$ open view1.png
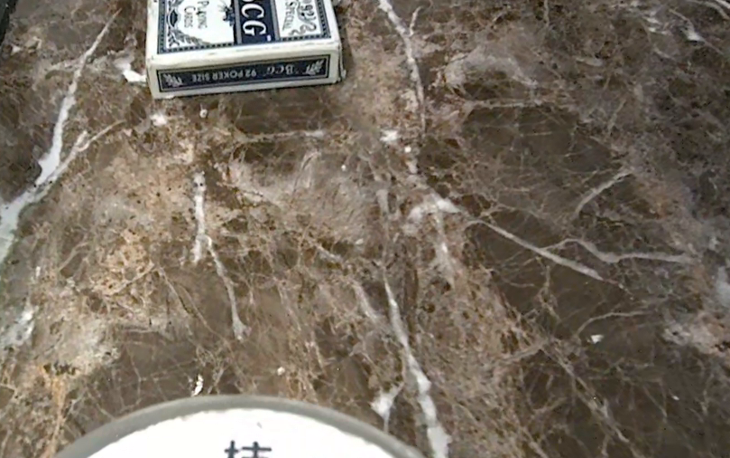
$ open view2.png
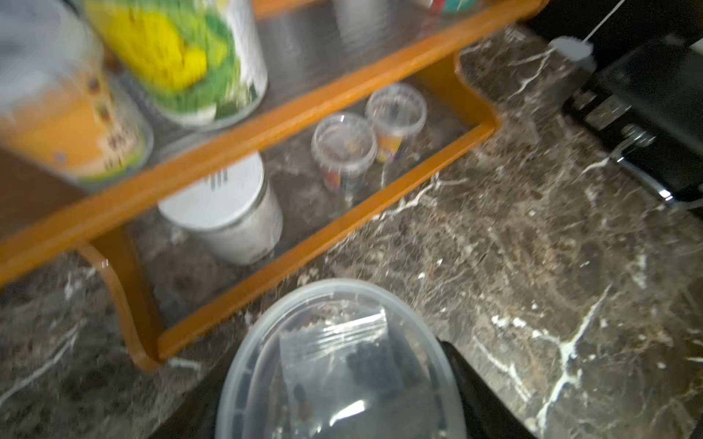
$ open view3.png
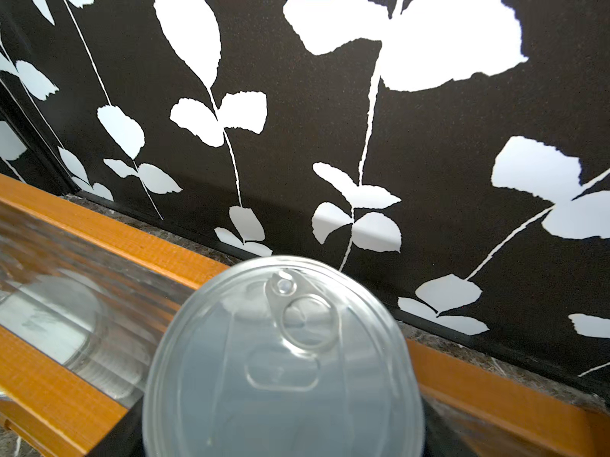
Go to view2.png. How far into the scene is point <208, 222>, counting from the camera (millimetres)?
180

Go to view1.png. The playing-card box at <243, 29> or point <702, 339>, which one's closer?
point <702, 339>

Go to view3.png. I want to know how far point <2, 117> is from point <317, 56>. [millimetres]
687

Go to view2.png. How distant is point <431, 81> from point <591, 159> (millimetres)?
263

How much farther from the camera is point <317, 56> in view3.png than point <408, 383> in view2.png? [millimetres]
184

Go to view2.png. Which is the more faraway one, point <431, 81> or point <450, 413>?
point <431, 81>

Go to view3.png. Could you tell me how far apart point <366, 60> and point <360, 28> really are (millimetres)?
25

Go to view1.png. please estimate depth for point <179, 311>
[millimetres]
209

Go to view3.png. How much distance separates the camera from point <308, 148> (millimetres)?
337

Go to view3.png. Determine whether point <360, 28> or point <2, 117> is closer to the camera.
point <360, 28>

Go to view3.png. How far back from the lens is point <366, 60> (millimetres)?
252

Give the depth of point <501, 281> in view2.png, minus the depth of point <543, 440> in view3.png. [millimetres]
167

